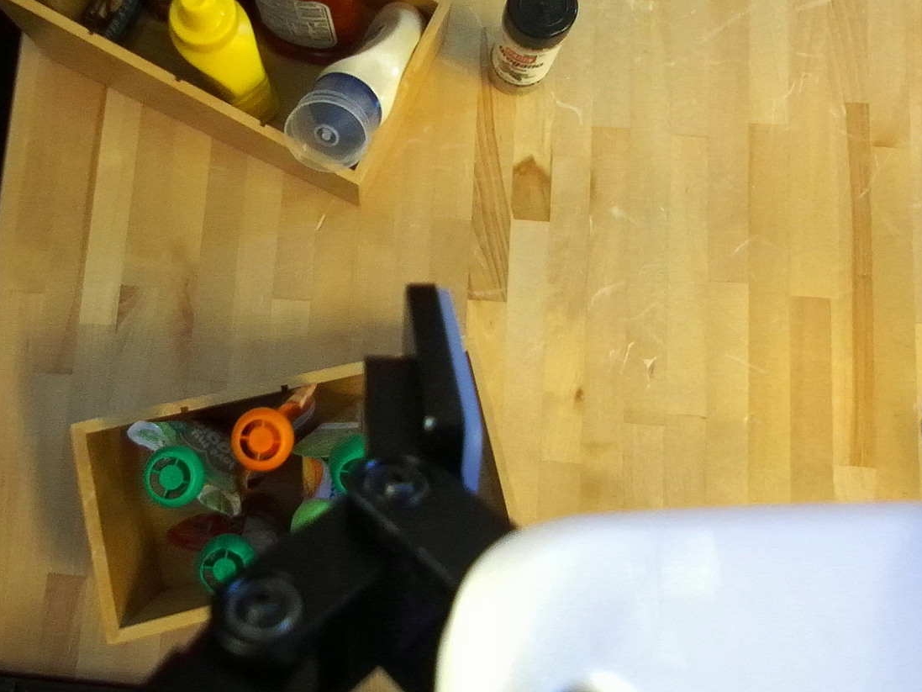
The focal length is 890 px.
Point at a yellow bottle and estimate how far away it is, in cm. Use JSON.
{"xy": [213, 37], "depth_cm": 52.3}
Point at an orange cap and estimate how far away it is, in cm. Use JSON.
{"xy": [264, 435], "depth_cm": 45.8}
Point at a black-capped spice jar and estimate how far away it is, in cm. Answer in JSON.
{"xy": [539, 9], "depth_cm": 55.5}
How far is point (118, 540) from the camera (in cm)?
53.0
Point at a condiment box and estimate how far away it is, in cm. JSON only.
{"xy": [141, 69], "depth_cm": 57.2}
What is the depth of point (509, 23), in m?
0.563
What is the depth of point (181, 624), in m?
0.504
